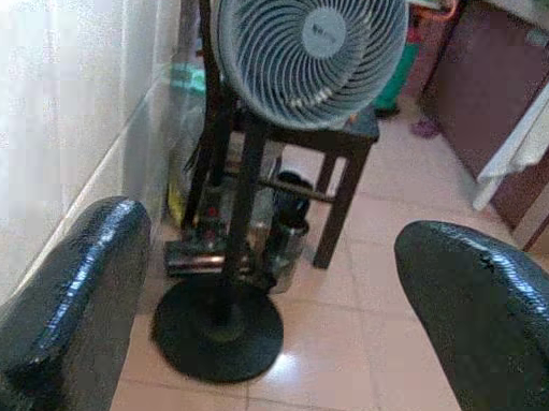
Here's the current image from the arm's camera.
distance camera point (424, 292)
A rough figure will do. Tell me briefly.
Roughly 10 centimetres.

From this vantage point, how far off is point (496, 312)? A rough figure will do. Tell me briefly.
Approximately 7 centimetres.

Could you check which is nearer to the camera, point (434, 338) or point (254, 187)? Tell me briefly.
Point (434, 338) is closer.

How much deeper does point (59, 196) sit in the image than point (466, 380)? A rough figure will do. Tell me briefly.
My estimate is 32 centimetres.

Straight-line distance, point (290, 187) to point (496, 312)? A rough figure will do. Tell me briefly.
I'd say 94 centimetres.

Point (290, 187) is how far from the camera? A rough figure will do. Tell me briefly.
Its depth is about 101 centimetres.

